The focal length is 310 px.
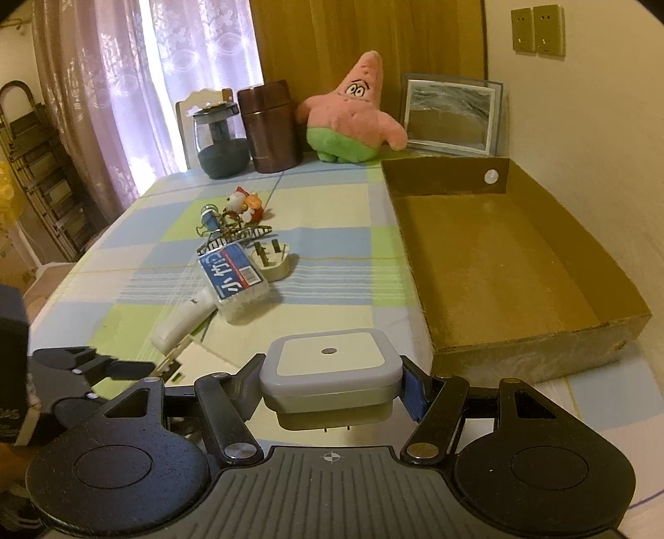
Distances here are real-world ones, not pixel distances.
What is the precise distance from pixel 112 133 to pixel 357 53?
65.91 inches

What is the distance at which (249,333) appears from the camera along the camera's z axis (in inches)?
11.70

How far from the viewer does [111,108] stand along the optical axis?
126.6cm

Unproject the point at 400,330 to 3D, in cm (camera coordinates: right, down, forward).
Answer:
(6.4, 4.0, 27.5)

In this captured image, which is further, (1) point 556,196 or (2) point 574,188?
(1) point 556,196

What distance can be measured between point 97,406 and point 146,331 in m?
0.18

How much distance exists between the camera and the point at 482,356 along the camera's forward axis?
0.588 ft

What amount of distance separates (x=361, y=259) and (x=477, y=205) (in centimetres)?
21.1

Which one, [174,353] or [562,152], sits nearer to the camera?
[174,353]

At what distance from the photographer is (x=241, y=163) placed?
0.64m

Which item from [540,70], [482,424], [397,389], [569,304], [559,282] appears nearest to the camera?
[397,389]

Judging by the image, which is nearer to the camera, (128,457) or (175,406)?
(128,457)

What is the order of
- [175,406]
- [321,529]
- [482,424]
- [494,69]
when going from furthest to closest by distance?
1. [494,69]
2. [482,424]
3. [175,406]
4. [321,529]

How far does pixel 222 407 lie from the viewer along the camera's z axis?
2.95 inches

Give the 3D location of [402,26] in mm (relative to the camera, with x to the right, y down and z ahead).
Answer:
(152, -545, 468)

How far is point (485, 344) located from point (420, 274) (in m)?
0.16

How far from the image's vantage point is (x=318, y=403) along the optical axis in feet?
0.35

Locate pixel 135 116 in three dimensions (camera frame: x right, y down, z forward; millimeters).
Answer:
(-1108, -970, 1322)

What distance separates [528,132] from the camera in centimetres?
41.8

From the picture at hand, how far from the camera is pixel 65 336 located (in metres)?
0.32

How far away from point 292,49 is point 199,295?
1.830 feet

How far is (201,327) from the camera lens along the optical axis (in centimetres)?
31.2

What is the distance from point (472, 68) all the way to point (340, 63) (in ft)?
0.96
